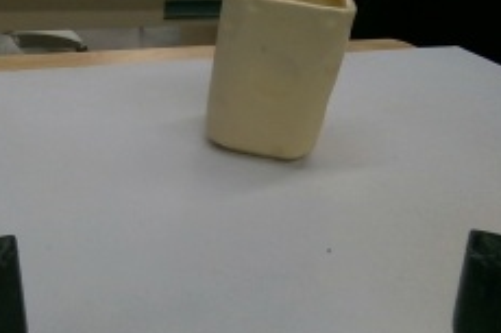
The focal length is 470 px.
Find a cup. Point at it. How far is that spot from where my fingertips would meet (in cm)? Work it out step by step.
Where the fingertips would meet: pixel (230, 255), depth ≈ 11.4 cm
Cup: pixel (286, 11), depth ≈ 28.2 cm
Ahead = object depth − fingertip depth = 28.2 − 11.4 = 16.8 cm
Right of the fingertips ≈ 4.8 cm
Down from the fingertips ≈ -13.5 cm
Distance = √(ahead² + right² + down²) = √(16.8² + 4.8² + (-13.5)²) = 22.1 cm
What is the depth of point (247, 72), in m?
0.308
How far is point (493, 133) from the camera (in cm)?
43.7
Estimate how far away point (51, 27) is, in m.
1.406
